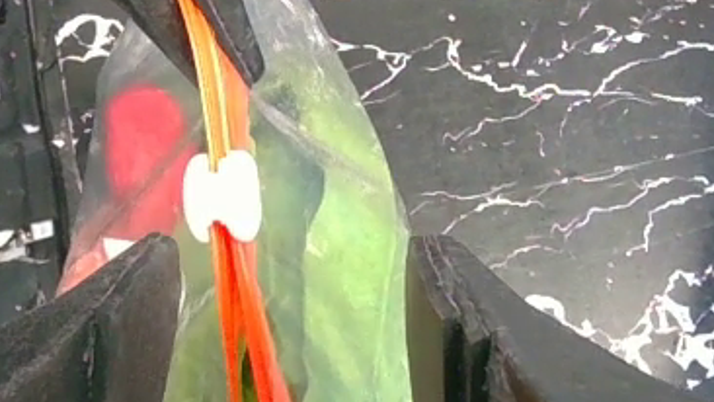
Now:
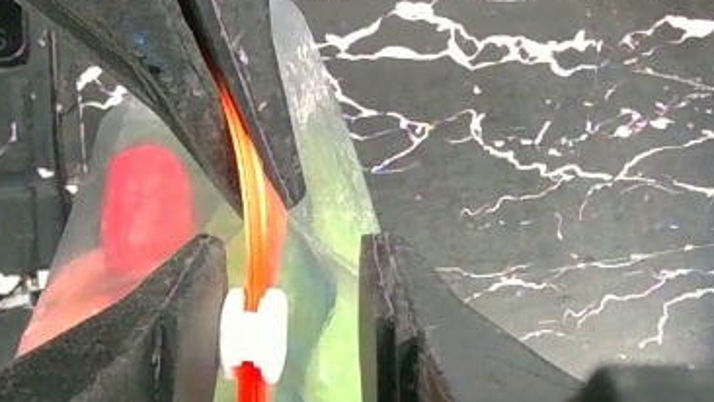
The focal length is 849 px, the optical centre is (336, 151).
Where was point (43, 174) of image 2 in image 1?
[29, 130]
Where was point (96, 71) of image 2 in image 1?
[72, 22]
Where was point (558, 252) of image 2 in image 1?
[542, 169]
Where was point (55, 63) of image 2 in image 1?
[32, 21]
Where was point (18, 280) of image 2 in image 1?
[12, 233]
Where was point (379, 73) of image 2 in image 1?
[354, 7]
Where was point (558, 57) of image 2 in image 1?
out of view
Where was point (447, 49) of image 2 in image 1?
out of view
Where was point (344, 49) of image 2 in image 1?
out of view
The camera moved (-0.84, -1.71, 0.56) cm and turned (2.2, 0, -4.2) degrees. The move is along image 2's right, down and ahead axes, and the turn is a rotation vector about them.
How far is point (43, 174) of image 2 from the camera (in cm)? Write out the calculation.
Same point in image 1: (29, 130)
Lens distortion: small
Corrected for the turn = (29, 130) rotated by (-2.2, 0, 4.2) degrees = (30, 140)
Parallax in y = 140 - 174 = -34 px
Pixels from centre = 140 - 151 = -11 px
Depth = (focal length · move down - pixels from centre · move ahead) / parallax = (849 · (-1.71) - (-11) · 0.56) / (-34) = (-1451.79 - (-6.16)) / (-34) = -1445.63 / (-34) = 42.5 cm
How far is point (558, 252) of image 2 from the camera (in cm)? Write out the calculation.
Same point in image 1: (542, 169)
Lens distortion: small
Corrected for the turn = (542, 169) rotated by (-2.2, 0, 4.2) degrees = (539, 217)
Parallax in y = 217 - 252 = -35 px
Pixels from centre = 217 - 151 = 66 px
Depth = (focal length · move down - pixels from centre · move ahead) / parallax = (849 · (-1.71) - 66 · 0.56) / (-35) = (-1451.79 - 36.96) / (-35) = -1488.75 / (-35) = 42.5 cm
